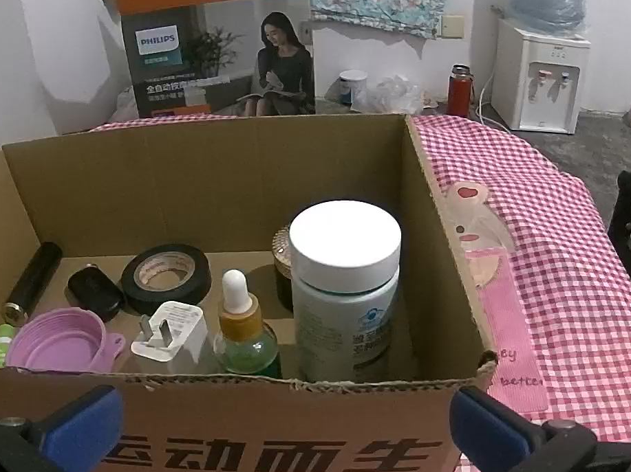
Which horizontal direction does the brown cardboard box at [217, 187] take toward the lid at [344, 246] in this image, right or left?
right

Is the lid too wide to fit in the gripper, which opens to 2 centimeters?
Yes

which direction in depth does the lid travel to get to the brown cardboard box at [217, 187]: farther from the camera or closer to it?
farther

